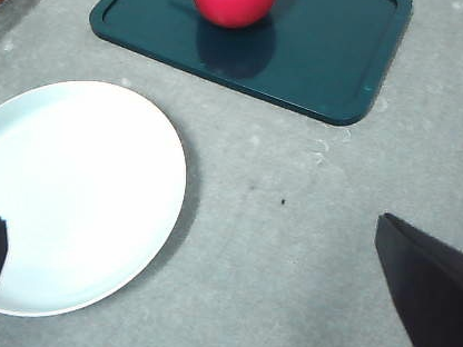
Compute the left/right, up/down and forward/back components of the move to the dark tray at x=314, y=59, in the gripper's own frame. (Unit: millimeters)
105 millimeters to the right, then 42 millimeters down, then 312 millimeters forward

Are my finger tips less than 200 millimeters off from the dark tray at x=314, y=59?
no

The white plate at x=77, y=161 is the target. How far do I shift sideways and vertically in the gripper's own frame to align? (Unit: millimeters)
89 millimeters to the left, then 105 millimeters down

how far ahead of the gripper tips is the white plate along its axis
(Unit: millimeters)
243 millimeters

